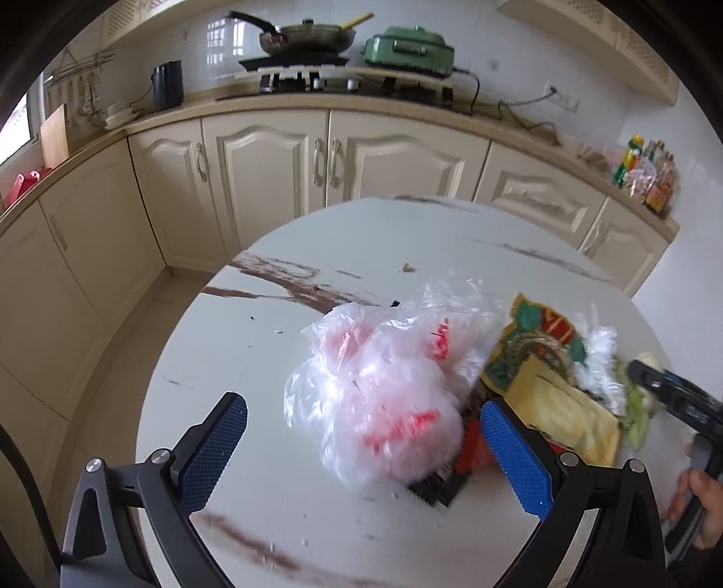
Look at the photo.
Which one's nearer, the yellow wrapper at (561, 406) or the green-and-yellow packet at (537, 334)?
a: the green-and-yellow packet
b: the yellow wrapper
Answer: b
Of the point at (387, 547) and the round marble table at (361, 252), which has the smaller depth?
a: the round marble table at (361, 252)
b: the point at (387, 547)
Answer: b
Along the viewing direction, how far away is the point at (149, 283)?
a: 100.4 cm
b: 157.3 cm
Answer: a
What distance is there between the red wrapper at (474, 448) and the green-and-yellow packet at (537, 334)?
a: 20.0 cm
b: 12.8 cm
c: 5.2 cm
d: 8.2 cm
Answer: b
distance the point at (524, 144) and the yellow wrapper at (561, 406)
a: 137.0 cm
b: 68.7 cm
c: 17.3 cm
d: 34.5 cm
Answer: b
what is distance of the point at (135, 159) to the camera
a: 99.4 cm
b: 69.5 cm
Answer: b
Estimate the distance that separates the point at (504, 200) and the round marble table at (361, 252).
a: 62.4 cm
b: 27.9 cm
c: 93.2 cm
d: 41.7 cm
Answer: a
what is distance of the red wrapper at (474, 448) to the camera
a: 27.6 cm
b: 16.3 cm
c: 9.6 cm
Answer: b
